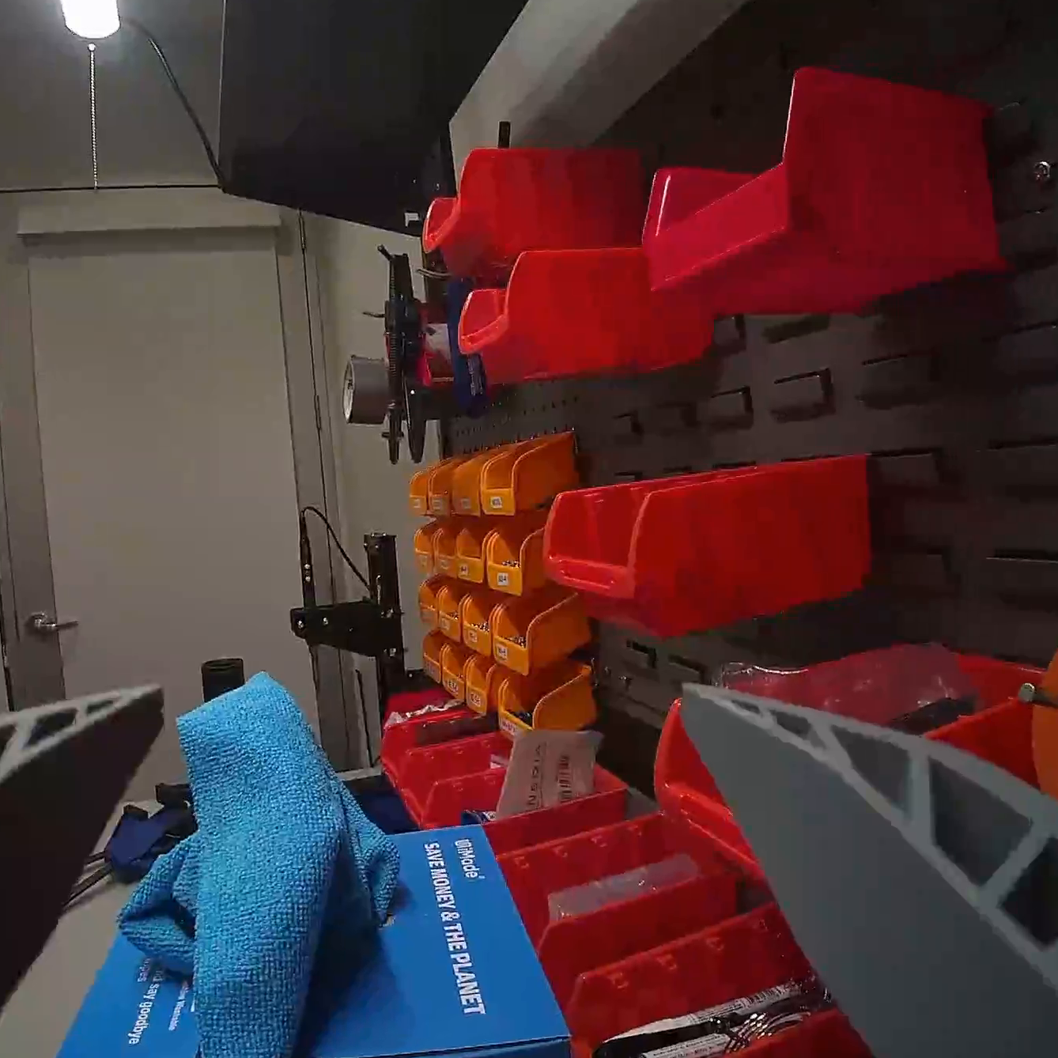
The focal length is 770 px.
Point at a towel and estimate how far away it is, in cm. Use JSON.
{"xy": [277, 897], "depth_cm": 25.6}
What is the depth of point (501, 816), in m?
0.619
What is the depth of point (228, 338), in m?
2.638
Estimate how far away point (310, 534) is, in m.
2.668
